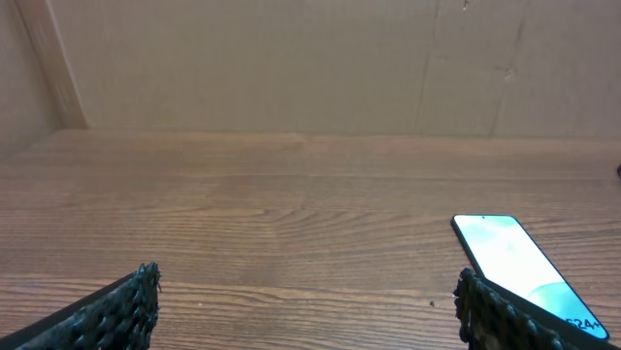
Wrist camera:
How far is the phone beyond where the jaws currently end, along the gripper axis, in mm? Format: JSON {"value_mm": 178}
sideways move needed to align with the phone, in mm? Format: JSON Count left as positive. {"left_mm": -200}
